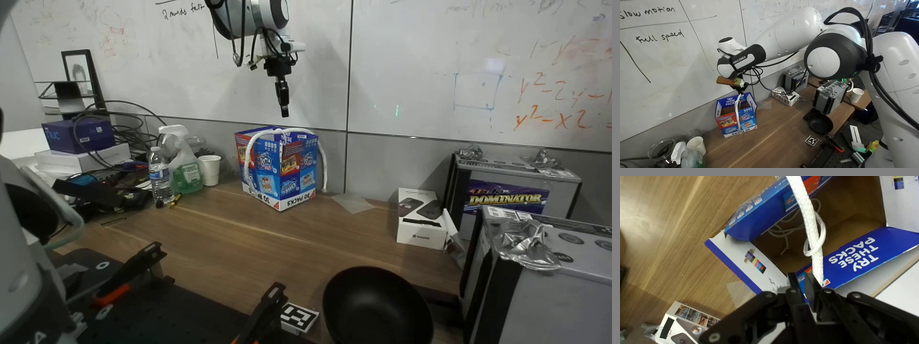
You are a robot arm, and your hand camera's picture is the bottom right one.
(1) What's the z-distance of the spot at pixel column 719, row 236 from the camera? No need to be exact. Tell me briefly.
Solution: The distance from the camera to the spot at pixel column 719, row 236 is 9 inches.
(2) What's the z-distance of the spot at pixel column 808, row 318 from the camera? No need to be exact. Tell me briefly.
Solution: The distance from the camera to the spot at pixel column 808, row 318 is 4 inches.
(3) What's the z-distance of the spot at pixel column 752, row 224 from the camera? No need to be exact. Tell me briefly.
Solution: The distance from the camera to the spot at pixel column 752, row 224 is 9 inches.
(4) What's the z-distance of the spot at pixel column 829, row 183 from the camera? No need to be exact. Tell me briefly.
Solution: The distance from the camera to the spot at pixel column 829, row 183 is 16 inches.
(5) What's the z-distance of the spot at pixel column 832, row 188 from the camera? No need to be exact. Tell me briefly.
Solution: The distance from the camera to the spot at pixel column 832, row 188 is 16 inches.
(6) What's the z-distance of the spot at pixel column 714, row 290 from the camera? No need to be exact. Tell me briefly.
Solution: The distance from the camera to the spot at pixel column 714, row 290 is 20 inches.
